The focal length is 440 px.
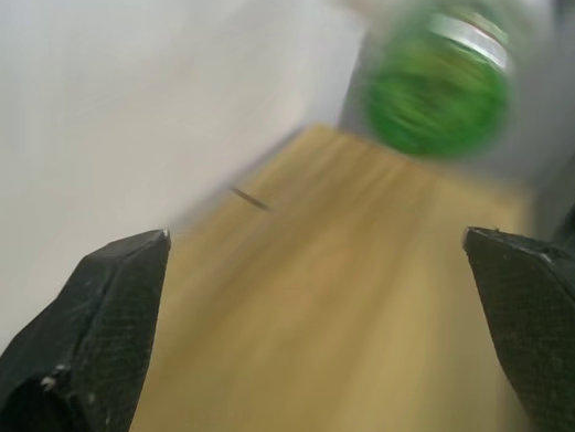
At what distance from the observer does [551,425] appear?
0.233ft

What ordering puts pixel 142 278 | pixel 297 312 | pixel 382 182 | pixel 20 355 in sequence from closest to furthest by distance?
pixel 20 355, pixel 142 278, pixel 297 312, pixel 382 182

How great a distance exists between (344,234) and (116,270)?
35.3cm

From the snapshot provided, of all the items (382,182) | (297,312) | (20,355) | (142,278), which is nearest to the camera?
(20,355)

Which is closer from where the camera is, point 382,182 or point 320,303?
point 320,303

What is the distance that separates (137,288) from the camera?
0.261ft

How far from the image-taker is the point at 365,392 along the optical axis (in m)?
0.293

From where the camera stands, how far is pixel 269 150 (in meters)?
0.509

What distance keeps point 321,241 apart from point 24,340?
1.133 ft

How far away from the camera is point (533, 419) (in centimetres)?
7.6

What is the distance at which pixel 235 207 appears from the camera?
417 mm

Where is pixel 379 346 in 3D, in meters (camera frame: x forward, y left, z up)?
(0.324, -0.068, -0.096)

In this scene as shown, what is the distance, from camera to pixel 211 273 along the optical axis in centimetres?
34.7

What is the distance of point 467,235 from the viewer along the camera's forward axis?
0.343 ft

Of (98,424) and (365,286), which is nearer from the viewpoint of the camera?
(98,424)

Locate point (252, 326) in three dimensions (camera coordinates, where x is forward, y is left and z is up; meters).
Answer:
(0.317, 0.026, -0.080)

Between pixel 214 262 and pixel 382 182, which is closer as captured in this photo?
pixel 214 262

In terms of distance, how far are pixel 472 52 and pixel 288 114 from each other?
0.394m

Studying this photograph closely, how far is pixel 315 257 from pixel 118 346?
317 mm

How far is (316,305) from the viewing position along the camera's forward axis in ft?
1.123

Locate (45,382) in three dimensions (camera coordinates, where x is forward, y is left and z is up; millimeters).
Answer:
(56, 31, -22)

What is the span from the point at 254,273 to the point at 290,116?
0.239 m

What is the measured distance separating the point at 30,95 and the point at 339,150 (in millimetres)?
386
